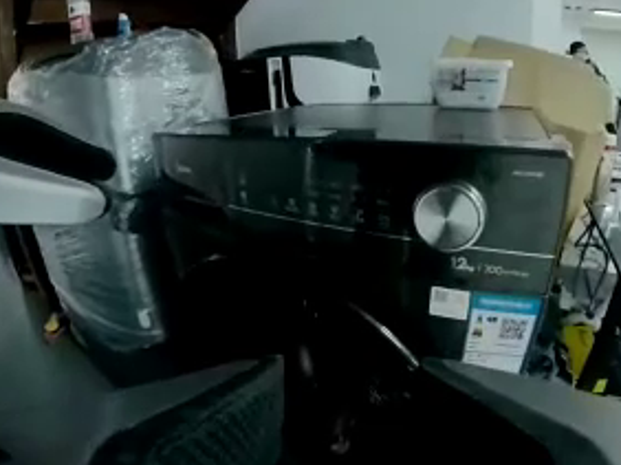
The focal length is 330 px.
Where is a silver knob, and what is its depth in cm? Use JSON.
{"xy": [448, 214], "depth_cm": 28.6}
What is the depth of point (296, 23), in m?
1.768
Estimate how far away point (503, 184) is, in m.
0.269
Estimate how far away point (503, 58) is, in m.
1.045
